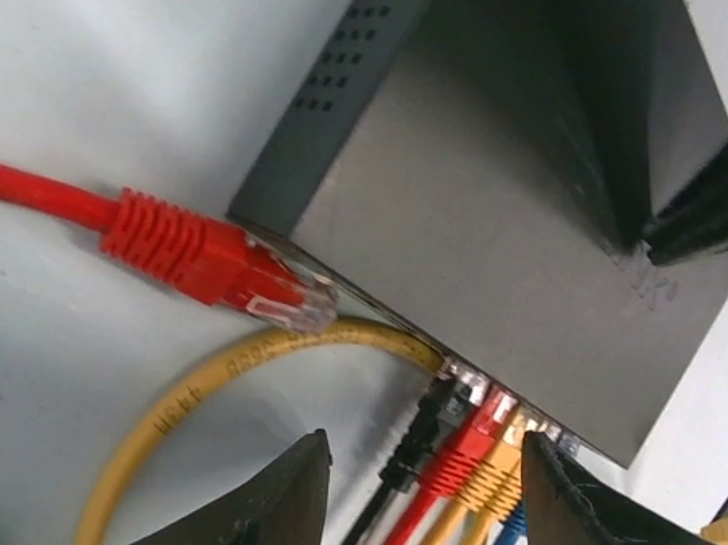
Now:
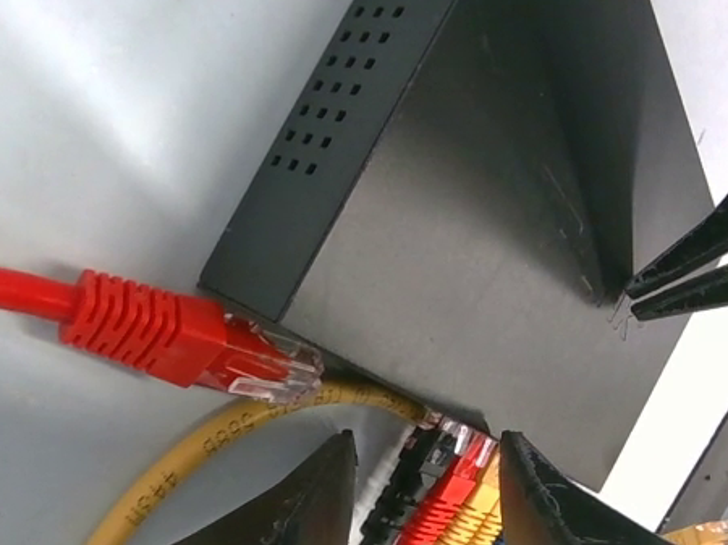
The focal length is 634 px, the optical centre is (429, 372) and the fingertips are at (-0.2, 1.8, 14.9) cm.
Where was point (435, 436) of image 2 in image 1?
[451, 385]
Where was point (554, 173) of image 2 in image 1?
[567, 126]
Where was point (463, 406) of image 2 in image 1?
[478, 355]
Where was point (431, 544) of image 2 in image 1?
[449, 497]
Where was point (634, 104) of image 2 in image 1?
[648, 58]
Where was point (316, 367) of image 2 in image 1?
[331, 298]
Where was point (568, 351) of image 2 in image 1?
[590, 312]
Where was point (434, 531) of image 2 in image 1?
[452, 484]
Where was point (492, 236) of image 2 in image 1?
[505, 181]
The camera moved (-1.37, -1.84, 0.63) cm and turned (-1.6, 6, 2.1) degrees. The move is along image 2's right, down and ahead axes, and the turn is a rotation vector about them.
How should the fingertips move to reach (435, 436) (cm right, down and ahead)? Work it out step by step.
In image 1: (451, 385)
Lens distortion: small
Corrected for the turn = (451, 385) rotated by (1.6, -6, -2.1) degrees = (385, 368)
Shift in y = 368 - 436 = -68 px
Pixels from centre = 368 - 372 = -4 px
Depth = (focal length · move down - pixels from centre · move ahead) / shift = (634 · (-1.84) - (-4) · 0.63) / (-68) = (-1166.56 - (-2.52)) / (-68) = -1164.04 / (-68) = 17.1 cm
Right of the camera = (x - centre x) · depth / focal length = (435 - 429) · 17.1 / 634 = 0.2 cm
Down from the camera = (y - centre y) · depth / focal length = (436 - 372) · 17.1 / 634 = 1.7 cm
Offset = (right, down, depth) - fingertips = (0.2, 1.7, 17.1) - (-0.2, 1.8, 14.9) = (0.4, -0.1, 2.2) cm
Between the fingers? maybe
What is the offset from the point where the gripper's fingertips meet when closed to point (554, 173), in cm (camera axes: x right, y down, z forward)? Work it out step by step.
In image 1: (567, 126)
Lens distortion: small
Corrected for the turn = (567, 126) rotated by (1.6, -6, -2.1) degrees = (491, 106)
Shift in y = 106 - 173 = -67 px
Pixels from centre = 106 - 372 = -266 px
Depth = (focal length · move down - pixels from centre · move ahead) / shift = (634 · (-1.84) - (-266) · 0.63) / (-67) = (-1166.56 - (-167.58)) / (-67) = -998.98 / (-67) = 14.9 cm
Right of the camera = (x - centre x) · depth / focal length = (554 - 429) · 14.9 / 634 = 2.9 cm
Down from the camera = (y - centre y) · depth / focal length = (173 - 372) · 14.9 / 634 = -4.7 cm
Offset = (right, down, depth) - fingertips = (2.9, -4.7, 14.9) - (-0.2, 1.8, 14.9) = (3.1, -6.5, 0.0) cm
Between the fingers? no
